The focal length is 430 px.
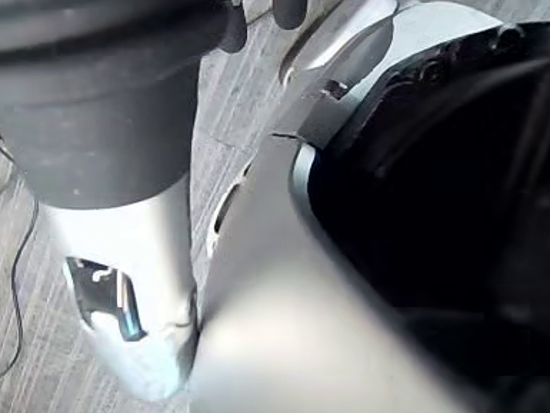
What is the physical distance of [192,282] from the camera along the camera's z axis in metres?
0.09

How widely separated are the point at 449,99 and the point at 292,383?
0.466ft

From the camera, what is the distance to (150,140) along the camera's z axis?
64 mm

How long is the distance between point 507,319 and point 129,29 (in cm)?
9.7

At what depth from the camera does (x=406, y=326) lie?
7.3cm

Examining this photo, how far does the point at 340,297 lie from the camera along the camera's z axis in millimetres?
79

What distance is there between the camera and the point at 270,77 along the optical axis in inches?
25.10

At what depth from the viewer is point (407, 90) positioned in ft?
0.61

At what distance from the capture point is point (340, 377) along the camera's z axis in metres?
0.07

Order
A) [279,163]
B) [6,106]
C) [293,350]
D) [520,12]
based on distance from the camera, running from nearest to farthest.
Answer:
1. [6,106]
2. [293,350]
3. [279,163]
4. [520,12]

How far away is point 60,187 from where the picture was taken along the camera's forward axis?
0.06 m

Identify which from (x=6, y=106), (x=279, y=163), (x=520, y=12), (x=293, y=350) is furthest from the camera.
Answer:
(x=520, y=12)

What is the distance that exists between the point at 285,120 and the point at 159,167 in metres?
0.14

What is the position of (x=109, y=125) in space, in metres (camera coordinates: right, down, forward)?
(-0.024, -0.012, 0.058)

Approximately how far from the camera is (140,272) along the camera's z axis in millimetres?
77

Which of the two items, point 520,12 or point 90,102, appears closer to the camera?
point 90,102

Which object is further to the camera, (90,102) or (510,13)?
(510,13)

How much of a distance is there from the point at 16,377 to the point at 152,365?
95.6cm

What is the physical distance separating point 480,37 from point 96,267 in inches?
6.78

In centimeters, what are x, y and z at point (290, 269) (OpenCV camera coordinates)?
(0.3, 1.2, 8.8)

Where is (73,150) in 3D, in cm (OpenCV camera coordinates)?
(-3.0, -0.8, 6.0)

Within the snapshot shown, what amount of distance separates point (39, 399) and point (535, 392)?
1.01 metres
